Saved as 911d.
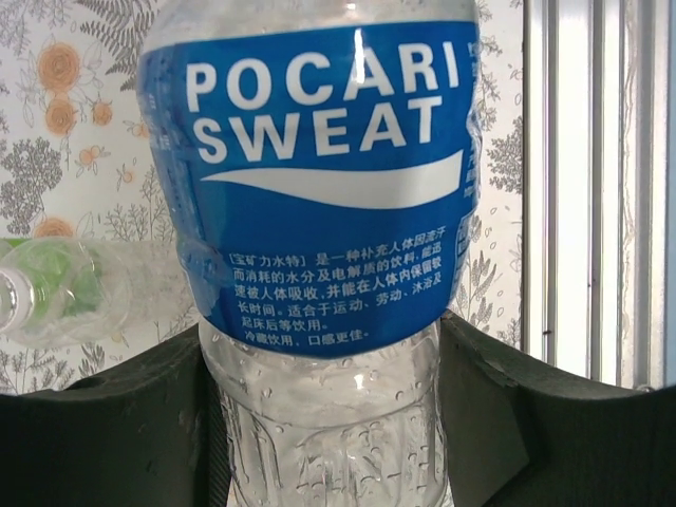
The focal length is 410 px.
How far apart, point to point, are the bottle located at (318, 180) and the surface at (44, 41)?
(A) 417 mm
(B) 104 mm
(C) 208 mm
(A) 417 mm
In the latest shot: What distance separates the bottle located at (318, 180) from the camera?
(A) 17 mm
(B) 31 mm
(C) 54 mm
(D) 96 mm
(C) 54 mm
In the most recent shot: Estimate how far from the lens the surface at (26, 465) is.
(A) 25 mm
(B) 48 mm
(B) 48 mm
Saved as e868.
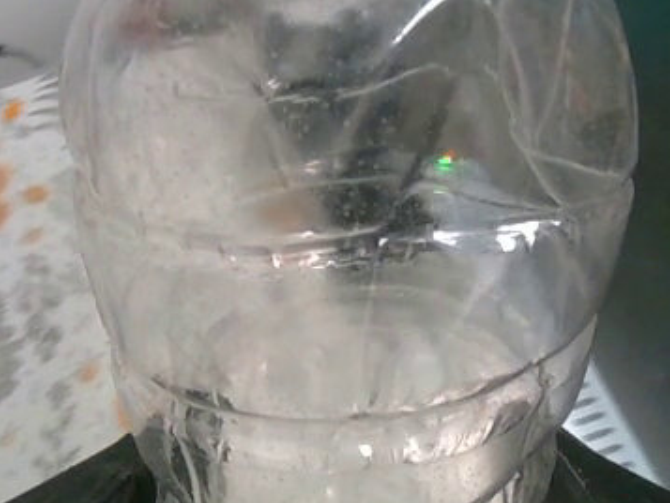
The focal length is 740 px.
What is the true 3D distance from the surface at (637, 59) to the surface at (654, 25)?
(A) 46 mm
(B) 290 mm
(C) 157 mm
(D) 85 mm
(A) 46 mm
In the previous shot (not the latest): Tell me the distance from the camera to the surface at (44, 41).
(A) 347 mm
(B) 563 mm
(A) 347 mm
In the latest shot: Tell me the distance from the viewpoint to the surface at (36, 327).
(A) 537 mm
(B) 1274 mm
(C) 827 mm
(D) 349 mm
(A) 537 mm
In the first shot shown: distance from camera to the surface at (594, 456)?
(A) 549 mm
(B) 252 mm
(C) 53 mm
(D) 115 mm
(C) 53 mm
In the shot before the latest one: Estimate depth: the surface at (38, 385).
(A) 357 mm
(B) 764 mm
(A) 357 mm
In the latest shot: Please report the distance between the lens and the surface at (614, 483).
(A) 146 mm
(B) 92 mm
(B) 92 mm
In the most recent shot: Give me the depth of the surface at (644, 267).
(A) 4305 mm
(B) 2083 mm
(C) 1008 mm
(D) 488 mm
(D) 488 mm
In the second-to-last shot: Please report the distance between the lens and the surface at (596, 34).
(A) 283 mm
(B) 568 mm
(A) 283 mm
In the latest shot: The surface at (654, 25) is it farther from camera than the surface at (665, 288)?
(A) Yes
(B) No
(A) Yes
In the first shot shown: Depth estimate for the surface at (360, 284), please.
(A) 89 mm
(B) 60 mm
(B) 60 mm
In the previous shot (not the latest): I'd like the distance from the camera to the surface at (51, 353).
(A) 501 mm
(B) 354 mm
(B) 354 mm
